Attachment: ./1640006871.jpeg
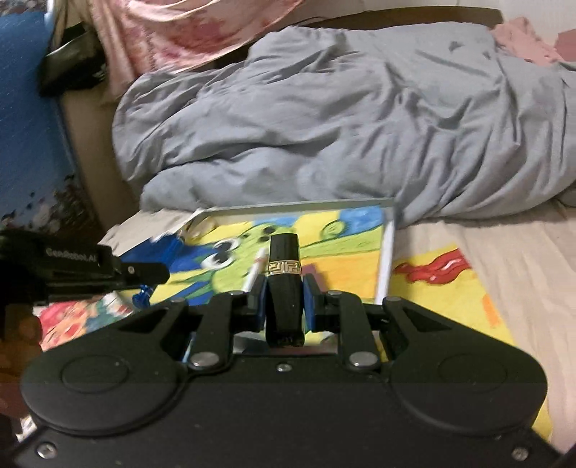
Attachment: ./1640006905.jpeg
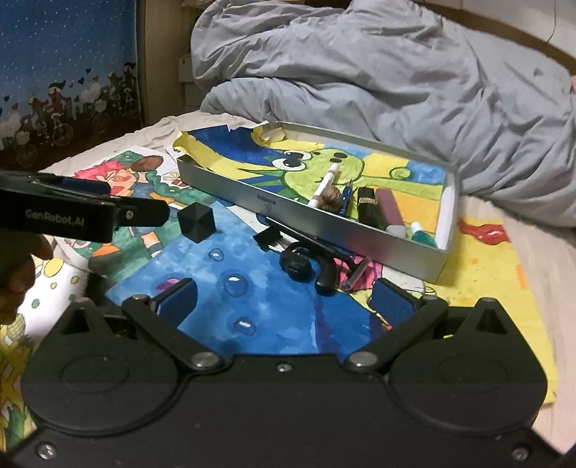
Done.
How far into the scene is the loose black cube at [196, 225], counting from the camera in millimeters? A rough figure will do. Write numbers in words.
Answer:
two hundred fifty-one millimetres
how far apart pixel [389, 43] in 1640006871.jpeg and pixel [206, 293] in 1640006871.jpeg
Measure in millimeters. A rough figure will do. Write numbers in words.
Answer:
seven hundred ten millimetres
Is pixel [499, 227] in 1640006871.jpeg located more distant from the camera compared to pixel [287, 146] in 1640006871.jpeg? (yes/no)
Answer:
no
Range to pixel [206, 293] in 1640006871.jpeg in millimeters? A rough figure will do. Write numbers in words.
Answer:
three hundred twenty-three millimetres
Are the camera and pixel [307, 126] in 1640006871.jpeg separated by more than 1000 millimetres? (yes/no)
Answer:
no
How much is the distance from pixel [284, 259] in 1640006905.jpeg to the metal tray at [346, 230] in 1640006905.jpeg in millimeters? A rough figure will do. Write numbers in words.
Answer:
sixty millimetres
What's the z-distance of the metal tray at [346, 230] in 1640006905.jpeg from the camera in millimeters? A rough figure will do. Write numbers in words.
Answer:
two hundred thirty-three millimetres
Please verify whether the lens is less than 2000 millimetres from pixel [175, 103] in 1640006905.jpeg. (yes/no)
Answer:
yes
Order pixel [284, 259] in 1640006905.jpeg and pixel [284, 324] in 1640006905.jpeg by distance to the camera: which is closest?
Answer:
pixel [284, 324] in 1640006905.jpeg
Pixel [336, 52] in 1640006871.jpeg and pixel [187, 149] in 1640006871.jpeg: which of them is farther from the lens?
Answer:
pixel [187, 149] in 1640006871.jpeg
